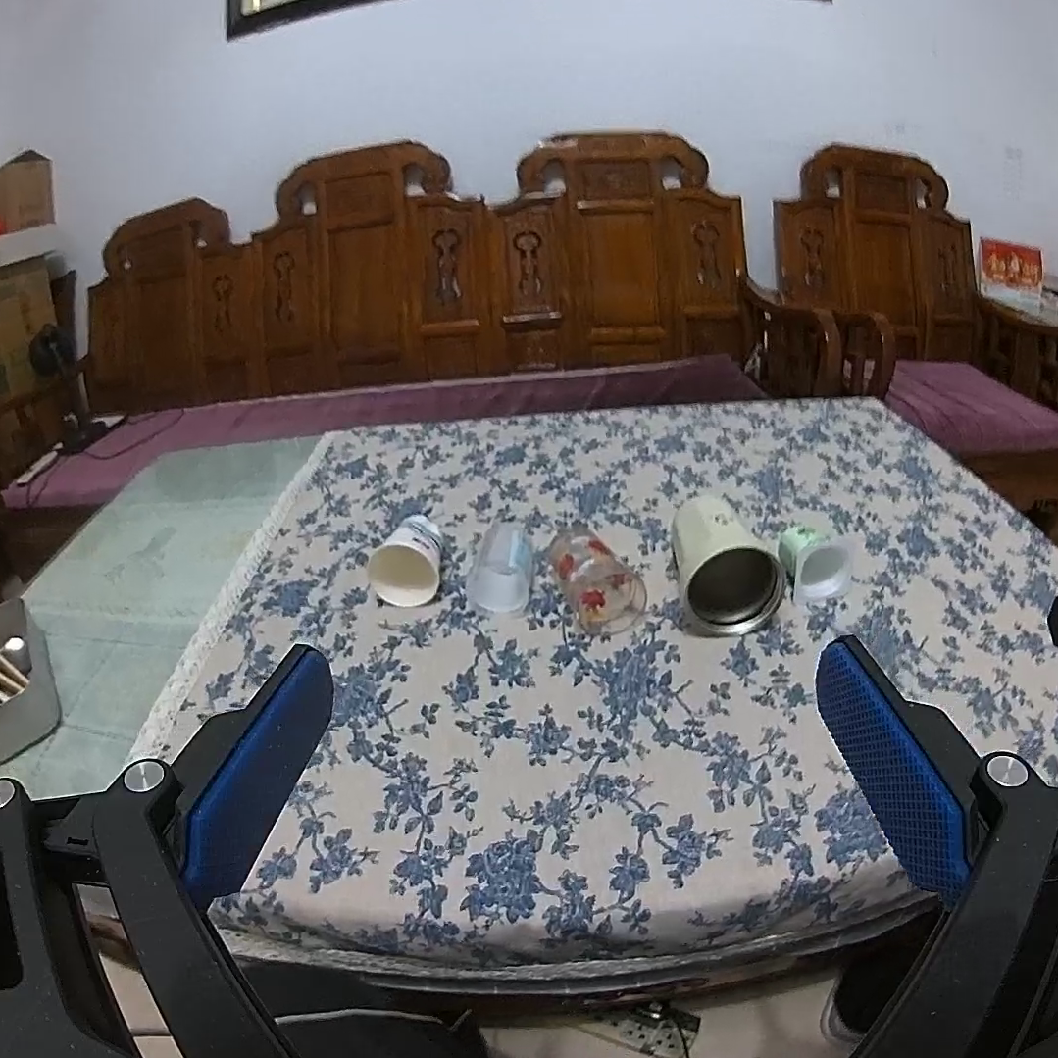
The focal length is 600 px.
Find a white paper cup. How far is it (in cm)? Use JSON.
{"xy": [407, 562], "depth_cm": 55.0}
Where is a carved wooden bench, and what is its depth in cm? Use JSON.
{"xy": [431, 299], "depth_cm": 155.8}
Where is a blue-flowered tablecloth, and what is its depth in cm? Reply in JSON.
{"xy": [578, 751], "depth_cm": 40.5}
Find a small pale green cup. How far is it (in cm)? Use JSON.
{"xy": [816, 562], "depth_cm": 52.8}
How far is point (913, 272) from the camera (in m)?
1.553
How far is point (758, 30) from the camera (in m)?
1.325
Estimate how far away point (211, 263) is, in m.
1.495
